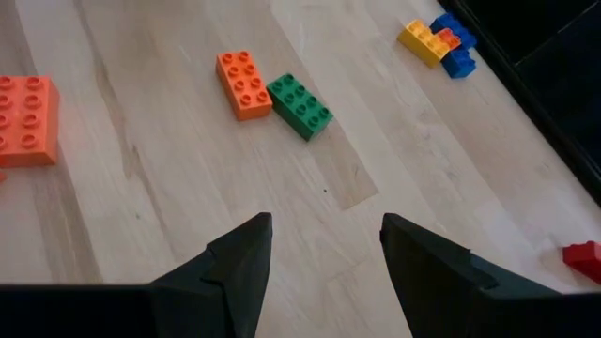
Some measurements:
**Question:** Sweeping sideways from the photo's centre, which direction gets you to the edge without ever passing the blue block at pixel x=457, y=62, left or right?
[1] left [2] right
**Answer:** 1

**Question:** If the green block at pixel x=299, y=108 and the blue block at pixel x=457, y=62 traded places, would the blue block at pixel x=457, y=62 then be on the left or right of the green block at pixel x=299, y=108 in the photo?
[1] left [2] right
**Answer:** 1

**Question:** Shove the red block at pixel x=580, y=253 toward the orange block at pixel x=237, y=69: does it go left or right in this picture?
[1] left [2] right
**Answer:** 1

**Question:** To stop the orange block at pixel x=237, y=69 from being pushed sideways into the red block at pixel x=580, y=253, which side of the orange block at pixel x=237, y=69 should a stopper go on, right or left, as the camera sees it?
[1] right [2] left
**Answer:** 1

**Question:** A horizontal line sweeps up the photo from the bottom edge. Which of the red block at pixel x=580, y=253 or the green block at pixel x=299, y=108 does it touch first?
[1] the red block [2] the green block
**Answer:** 1

